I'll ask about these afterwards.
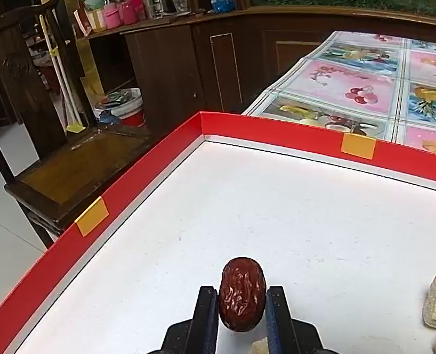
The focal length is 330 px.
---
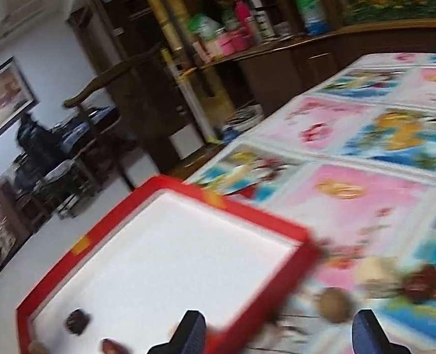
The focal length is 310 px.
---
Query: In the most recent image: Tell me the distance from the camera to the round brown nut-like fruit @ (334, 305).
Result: Estimated at 159 millimeters.
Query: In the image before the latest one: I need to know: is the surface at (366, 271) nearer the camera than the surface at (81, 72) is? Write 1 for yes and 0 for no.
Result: 1
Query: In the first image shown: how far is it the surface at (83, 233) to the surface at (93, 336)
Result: Close to 64 millimeters.
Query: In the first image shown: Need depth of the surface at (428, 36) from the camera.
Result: 980 millimeters.
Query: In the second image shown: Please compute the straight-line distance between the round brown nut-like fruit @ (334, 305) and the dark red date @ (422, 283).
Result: Roughly 55 millimeters in a straight line.
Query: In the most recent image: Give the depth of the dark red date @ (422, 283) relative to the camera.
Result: Roughly 142 millimeters from the viewpoint.
